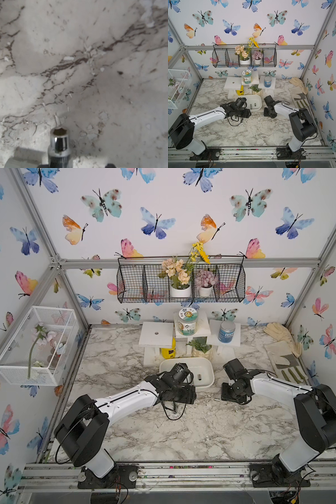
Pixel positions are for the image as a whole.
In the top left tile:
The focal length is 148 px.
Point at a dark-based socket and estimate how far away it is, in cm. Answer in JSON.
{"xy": [61, 157], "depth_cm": 9.5}
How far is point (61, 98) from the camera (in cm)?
9.7
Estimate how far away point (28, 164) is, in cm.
10.7
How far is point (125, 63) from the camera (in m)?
0.086
